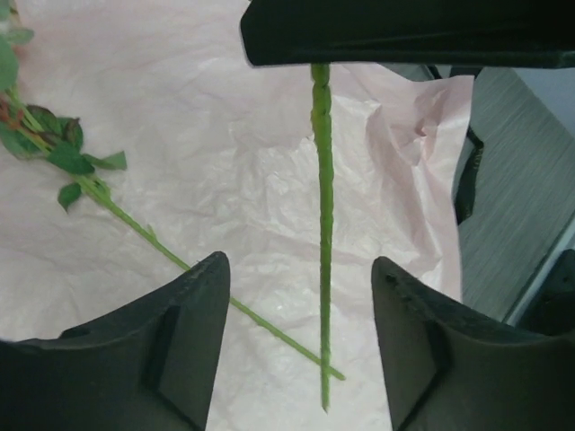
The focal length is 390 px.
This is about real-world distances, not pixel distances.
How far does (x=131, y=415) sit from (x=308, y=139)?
36.0 centimetres

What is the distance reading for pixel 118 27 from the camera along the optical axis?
0.397 metres

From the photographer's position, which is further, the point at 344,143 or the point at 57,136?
the point at 344,143

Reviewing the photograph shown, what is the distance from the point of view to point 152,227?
343mm

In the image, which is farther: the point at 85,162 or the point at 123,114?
the point at 123,114

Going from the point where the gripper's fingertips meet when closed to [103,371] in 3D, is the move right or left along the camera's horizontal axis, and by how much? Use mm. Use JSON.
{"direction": "left", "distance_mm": 31}

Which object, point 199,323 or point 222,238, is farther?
point 222,238

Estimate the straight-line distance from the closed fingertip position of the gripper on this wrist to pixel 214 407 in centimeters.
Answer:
21.9

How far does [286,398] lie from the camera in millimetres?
328

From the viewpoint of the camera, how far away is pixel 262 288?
35.2cm

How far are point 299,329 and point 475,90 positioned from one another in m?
0.409

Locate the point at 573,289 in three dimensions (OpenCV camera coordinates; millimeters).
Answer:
(341, 88, 441)

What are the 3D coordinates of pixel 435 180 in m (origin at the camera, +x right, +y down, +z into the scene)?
(0.161, -0.038, 0.414)

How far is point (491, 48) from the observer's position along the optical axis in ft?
0.258

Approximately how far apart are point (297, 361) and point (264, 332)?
39 millimetres

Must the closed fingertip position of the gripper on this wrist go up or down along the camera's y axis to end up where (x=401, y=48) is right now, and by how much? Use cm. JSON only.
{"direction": "up", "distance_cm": 5.8}

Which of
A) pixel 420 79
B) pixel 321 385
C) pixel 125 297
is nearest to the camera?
pixel 125 297

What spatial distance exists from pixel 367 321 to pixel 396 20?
322 millimetres

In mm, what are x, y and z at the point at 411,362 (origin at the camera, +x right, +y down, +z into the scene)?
(29, 35, 90)

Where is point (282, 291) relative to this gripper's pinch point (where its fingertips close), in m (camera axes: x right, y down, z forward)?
(-0.009, 0.051, 0.207)

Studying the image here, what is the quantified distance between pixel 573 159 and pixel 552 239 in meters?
0.149

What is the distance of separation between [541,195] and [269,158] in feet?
1.214

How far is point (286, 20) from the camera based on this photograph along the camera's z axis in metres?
0.096

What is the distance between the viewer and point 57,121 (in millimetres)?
330

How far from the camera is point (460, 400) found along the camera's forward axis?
62 millimetres

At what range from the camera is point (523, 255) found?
0.453 m

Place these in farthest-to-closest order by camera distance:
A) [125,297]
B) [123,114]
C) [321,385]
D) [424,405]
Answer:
[123,114] > [321,385] > [125,297] > [424,405]
